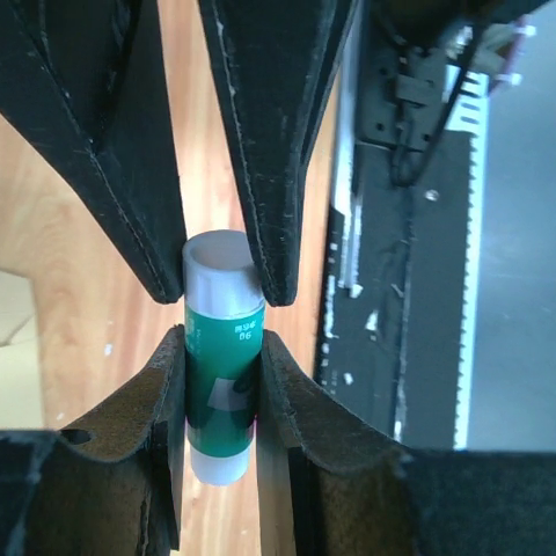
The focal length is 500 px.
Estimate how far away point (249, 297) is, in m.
0.109
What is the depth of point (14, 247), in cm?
28.2
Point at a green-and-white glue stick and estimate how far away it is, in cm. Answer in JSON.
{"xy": [225, 298], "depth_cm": 10.8}
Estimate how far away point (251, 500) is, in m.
0.328
